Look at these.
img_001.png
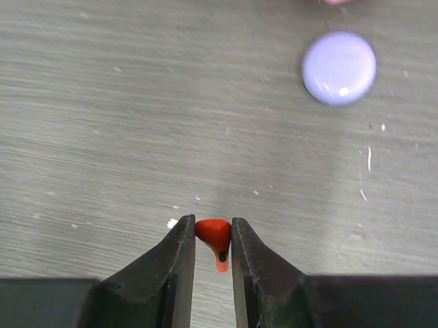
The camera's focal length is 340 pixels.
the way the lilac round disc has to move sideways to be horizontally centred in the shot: left.
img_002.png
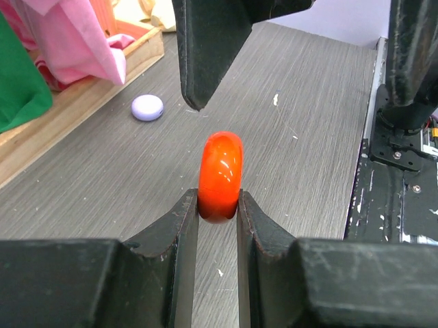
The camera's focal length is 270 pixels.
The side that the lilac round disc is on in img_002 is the left.
